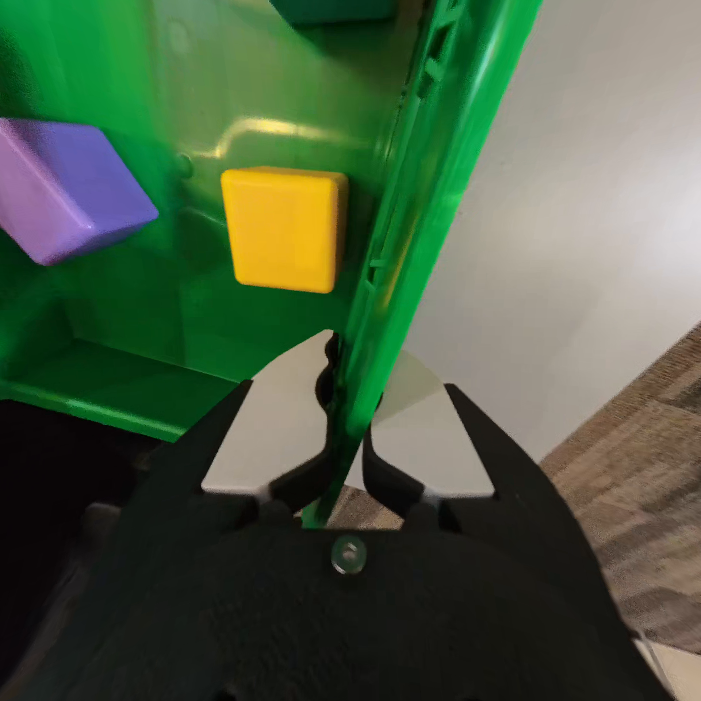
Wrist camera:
[INFO] depth at pixel (417, 5) (centimetres): 10.2
[INFO] pixel (449, 417) camera depth (centimetres): 8.4
[INFO] z offset pixel (630, 565) from pixel (488, 452) (centimetres): 144.7
[INFO] pixel (348, 307) vs pixel (553, 69) nearer camera: pixel (553, 69)
[INFO] pixel (500, 180) range from camera (centimetres): 12.9
[INFO] spatial distance pixel (417, 5) to pixel (630, 565) (centimetres): 235.7
